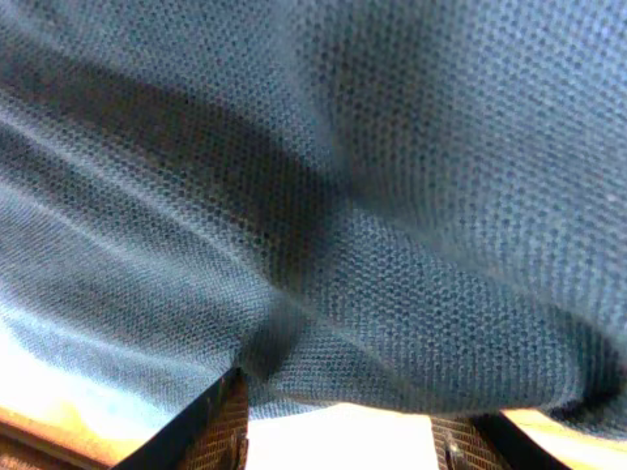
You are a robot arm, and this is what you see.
Question: how much to nudge the hand left or right for the deep-blue garment located at column 209, row 167
Answer: 26mm left

Question: how much further does the gripper need to advance to be level with the deep-blue garment located at column 209, row 167
Answer: approximately 6mm

Question: How far vertically does the deep-blue garment located at column 209, row 167 sit from the gripper's forward line, in the gripper's own frame?
Answer: 49mm up

